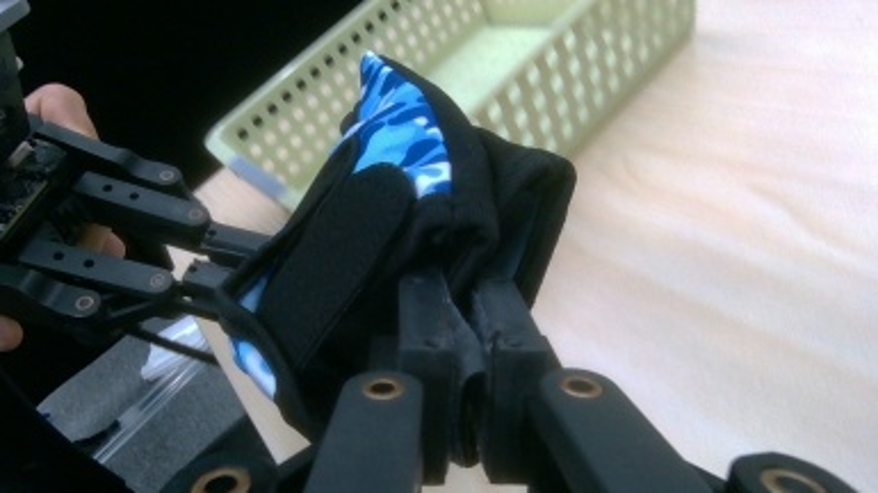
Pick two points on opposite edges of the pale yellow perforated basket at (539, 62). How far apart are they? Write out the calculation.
True span ≈ 32.8 cm
Opposite edges: (214, 126), (687, 36)
Span in pixels = √((687 − 214)² + (126 − 36)²) = 481 px
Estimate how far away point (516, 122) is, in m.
0.257
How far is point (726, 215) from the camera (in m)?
0.234
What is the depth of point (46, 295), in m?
0.157
